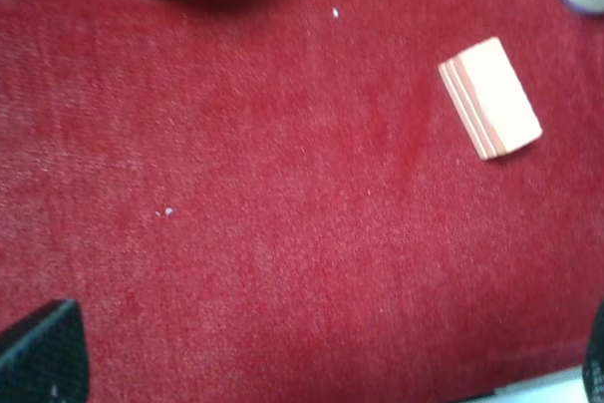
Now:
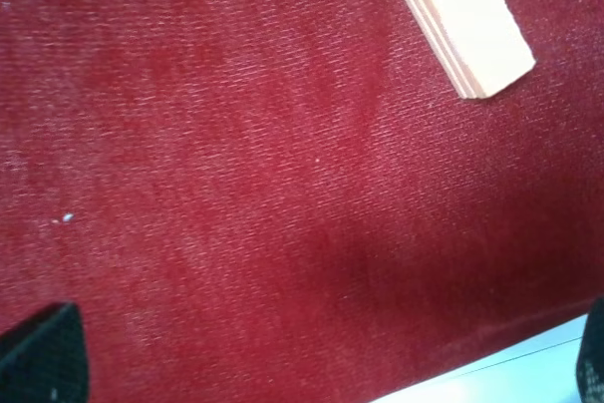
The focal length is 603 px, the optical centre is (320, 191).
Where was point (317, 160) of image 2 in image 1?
[368, 193]
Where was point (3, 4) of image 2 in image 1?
[150, 42]
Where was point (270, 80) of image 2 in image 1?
[339, 126]
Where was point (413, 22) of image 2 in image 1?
[448, 100]
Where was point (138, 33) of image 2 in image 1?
[246, 78]
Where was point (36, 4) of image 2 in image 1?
[174, 46]
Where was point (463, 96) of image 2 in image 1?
[484, 156]
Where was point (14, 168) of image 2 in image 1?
[133, 166]
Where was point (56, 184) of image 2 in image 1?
[164, 183]
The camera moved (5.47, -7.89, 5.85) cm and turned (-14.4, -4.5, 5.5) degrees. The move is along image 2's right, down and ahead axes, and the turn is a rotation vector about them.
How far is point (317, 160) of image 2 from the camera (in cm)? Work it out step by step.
In image 1: (368, 193)
Lens distortion: small
With the camera's turn undone = (368, 193) rotated by (14.4, 4.5, -5.5) degrees = (411, 30)
Parallax in y = 30 − 160 = -130 px
Pixels from centre = 30 − 191 = -161 px
Depth = (focal length × move down − pixels from centre × move ahead) ÷ parallax = (603 × (-7.89) − (-161) × 5.85) ÷ (-130) = (-4757.67 − (-941.85)) ÷ (-130) = -3815.82 ÷ (-130) = 29.4 cm
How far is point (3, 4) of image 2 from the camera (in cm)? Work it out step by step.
In image 1: (150, 42)
Lens distortion: small
With the camera's turn undone = (150, 42) rotated by (14.4, 4.5, -5.5) degrees = (164, -111)
Parallax in x = 164 − 3 = 161 px
Pixels from centre = 164 − 320 = -156 px
Depth = (focal length × move right − pixels from centre × move ahead) ÷ parallax = (603 × 5.47 − (-156) × 5.85) ÷ 161 = (3298.41 − (-912.6)) ÷ 161 = 4211.01 ÷ 161 = 26.2 cm
